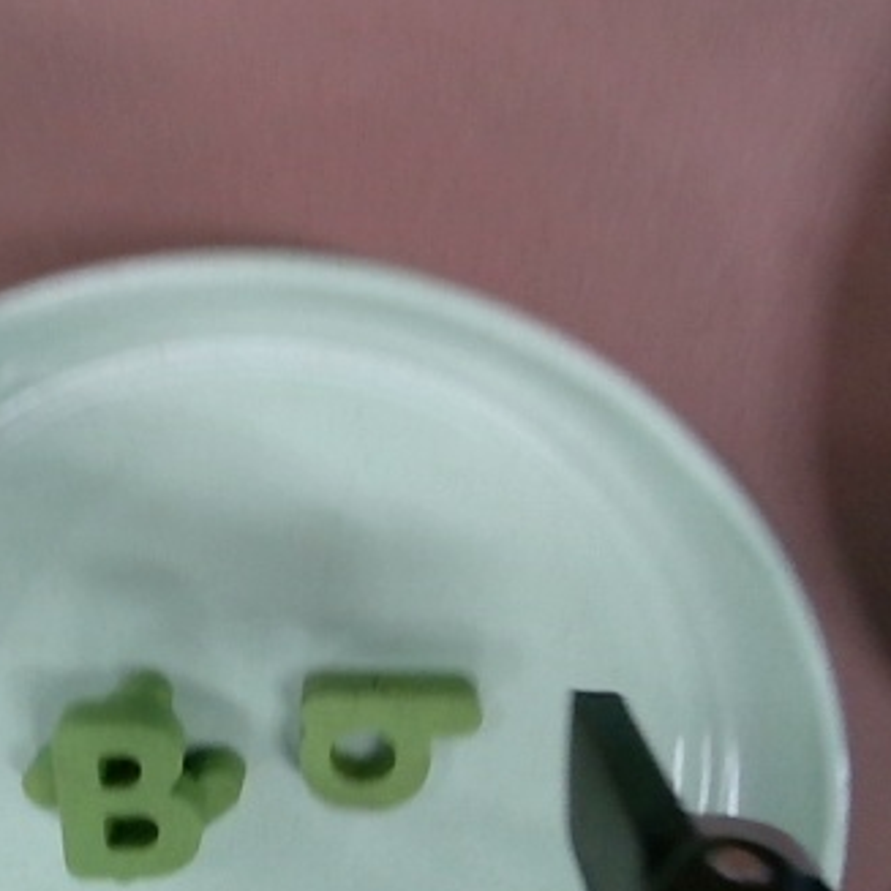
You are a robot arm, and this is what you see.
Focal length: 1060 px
What depth would a depth sensor at the camera report for the pale green plate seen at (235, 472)?
A. 4.4 cm B. 9.0 cm C. 18.5 cm
C. 18.5 cm

Relative to the gripper's current aim, how far over and up or down is the pale green plate?
A. left: 0.7 cm, then up: 4.0 cm B. left: 0.7 cm, then down: 4.0 cm
A. left: 0.7 cm, then up: 4.0 cm

